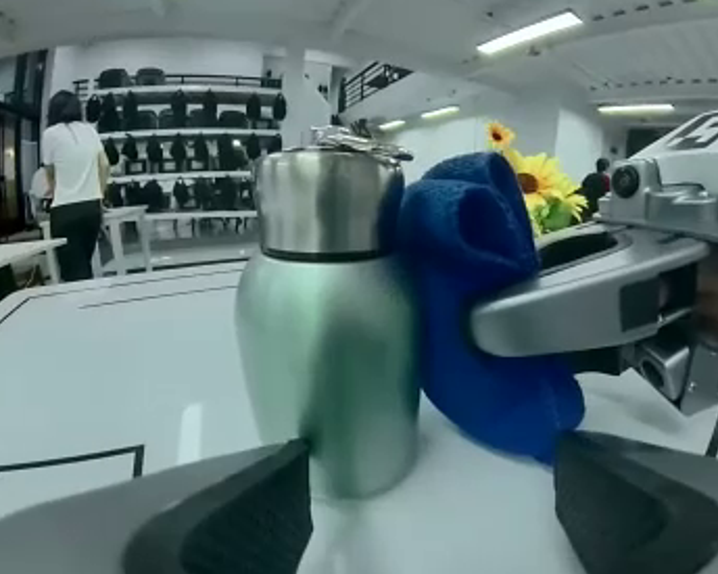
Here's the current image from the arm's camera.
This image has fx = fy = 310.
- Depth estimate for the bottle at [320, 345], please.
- approx. 10.6 cm
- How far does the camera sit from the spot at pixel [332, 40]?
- approx. 329.1 cm
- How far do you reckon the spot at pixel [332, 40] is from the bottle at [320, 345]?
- approx. 439.9 cm
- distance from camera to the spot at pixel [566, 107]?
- approx. 344.2 cm
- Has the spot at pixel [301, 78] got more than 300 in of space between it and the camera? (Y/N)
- N
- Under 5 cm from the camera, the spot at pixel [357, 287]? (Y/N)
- N
